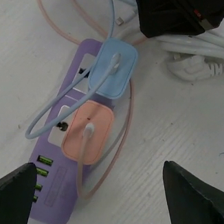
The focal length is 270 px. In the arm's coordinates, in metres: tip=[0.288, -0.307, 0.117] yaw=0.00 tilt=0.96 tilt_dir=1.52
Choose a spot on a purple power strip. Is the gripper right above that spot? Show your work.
Purple power strip: at (54, 196)
Going straight down, the gripper lands at: (96, 161)
Error right in the picture ≈ -0.034 m
Error up in the picture ≈ -0.028 m
Picture right, in the arm's axes = (cos(yaw), sin(yaw)) = (cos(0.00), sin(0.00)) = (1.000, 0.000)
Picture up, in the arm's axes = (-sin(yaw), cos(yaw)) = (0.000, 1.000)
Move = error right × picture right + error up × picture up = -0.034 × (1.000, 0.000) + (-0.028) × (0.000, 1.000) = (-0.034, -0.028) m
Goal = tip + move = (0.288, -0.307) + (-0.034, -0.028) = (0.254, -0.335) m
Distance to move = √((-0.034)² + (-0.028)²) = 0.044 m
Lined up (within 0.02 m)? 0.044 ≥ 0.02, so no
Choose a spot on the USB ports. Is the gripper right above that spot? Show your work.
USB ports: at (43, 162)
Going straight down, the gripper lands at: (96, 161)
Error right in the picture ≈ -0.043 m
Error up in the picture ≈ -0.001 m
Picture right, in the arm's axes = (cos(yaw), sin(yaw)) = (cos(0.00), sin(0.00)) = (1.000, 0.000)
Picture up, in the arm's axes = (-sin(yaw), cos(yaw)) = (0.000, 1.000)
Move = error right × picture right + error up × picture up = -0.043 × (1.000, 0.000) + (-0.001) × (0.000, 1.000) = (-0.043, -0.001) m
Goal = tip + move = (0.288, -0.307) + (-0.043, -0.001) = (0.245, -0.308) m
Distance to move = √((-0.043)² + (-0.001)²) = 0.043 m
Lined up (within 0.02 m)? 0.043 ≥ 0.02, so no
